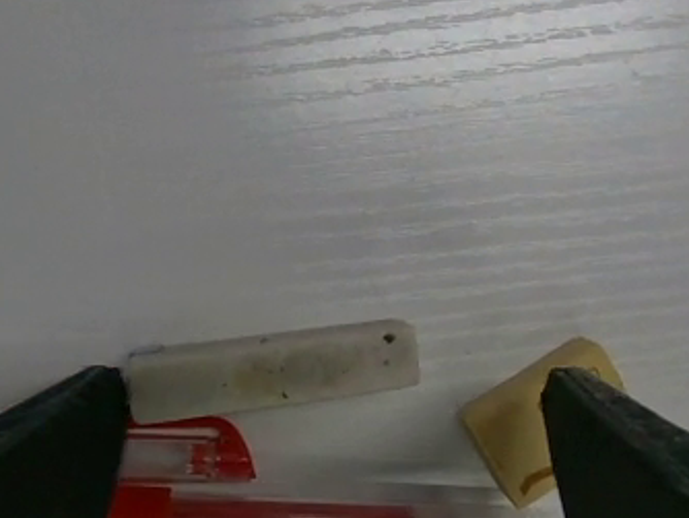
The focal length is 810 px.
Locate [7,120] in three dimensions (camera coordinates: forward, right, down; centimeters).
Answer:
(15.8, -6.5, -2.7)

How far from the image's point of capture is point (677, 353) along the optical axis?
0.18 meters

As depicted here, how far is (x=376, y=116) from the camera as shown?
16.6cm

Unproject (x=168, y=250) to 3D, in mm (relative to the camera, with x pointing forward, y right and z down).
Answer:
(163, -35, -2)

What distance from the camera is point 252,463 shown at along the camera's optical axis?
0.17 metres

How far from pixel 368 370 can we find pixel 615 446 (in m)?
0.07

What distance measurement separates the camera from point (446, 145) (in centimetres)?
16.8

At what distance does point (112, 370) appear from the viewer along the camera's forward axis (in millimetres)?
147

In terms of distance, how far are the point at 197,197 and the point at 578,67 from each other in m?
0.08

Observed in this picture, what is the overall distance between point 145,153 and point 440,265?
6.4 centimetres

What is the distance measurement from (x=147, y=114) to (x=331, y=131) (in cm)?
3.6

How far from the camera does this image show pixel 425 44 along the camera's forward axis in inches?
6.57

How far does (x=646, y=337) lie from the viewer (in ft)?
0.58

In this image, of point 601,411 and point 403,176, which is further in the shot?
point 403,176

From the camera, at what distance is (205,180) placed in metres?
0.16

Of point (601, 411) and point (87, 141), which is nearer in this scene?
point (601, 411)

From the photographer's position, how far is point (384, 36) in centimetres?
16.6

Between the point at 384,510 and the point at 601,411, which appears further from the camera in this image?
the point at 384,510

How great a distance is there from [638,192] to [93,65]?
0.12 m

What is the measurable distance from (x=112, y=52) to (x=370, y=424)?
0.09m

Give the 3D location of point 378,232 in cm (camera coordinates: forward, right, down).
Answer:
(16.8, 0.7, -0.5)
